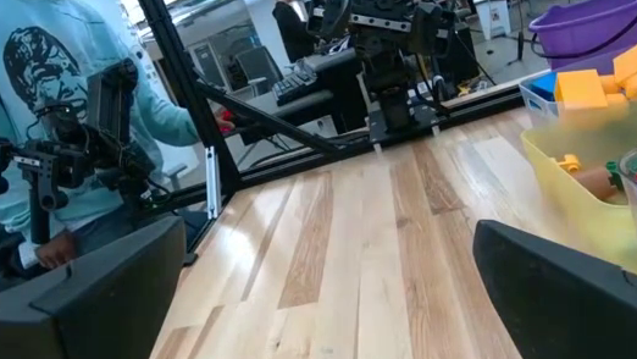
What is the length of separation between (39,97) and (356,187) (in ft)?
1.88

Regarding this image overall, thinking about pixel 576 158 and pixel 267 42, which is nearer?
pixel 576 158

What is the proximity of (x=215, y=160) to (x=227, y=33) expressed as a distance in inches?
161.03

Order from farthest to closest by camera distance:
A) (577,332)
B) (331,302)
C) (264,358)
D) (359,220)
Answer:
1. (359,220)
2. (331,302)
3. (264,358)
4. (577,332)

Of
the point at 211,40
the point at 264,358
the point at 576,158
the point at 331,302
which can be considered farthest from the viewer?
the point at 211,40

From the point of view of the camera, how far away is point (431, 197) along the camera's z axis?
1.722 ft

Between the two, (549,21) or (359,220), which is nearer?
(359,220)

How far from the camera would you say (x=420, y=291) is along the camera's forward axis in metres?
0.37

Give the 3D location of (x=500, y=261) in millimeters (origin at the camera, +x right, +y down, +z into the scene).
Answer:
(44, 20, 98)

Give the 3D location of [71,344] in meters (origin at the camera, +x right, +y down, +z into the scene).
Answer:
(-0.039, 0.026, 0.060)

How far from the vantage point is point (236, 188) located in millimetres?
829

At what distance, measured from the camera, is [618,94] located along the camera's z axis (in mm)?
442

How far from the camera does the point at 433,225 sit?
465 mm

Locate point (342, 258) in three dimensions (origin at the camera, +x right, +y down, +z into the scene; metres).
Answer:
(0.027, 0.091, 0.464)

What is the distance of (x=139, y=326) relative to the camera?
0.268ft

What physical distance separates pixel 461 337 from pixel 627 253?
13.5cm

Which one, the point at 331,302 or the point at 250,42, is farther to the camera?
the point at 250,42

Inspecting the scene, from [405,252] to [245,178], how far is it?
0.48 m

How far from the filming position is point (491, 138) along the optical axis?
2.053ft

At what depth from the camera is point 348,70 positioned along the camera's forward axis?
1.15 metres

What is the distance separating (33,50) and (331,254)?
2.070 feet

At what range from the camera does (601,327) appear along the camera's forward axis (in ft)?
0.24
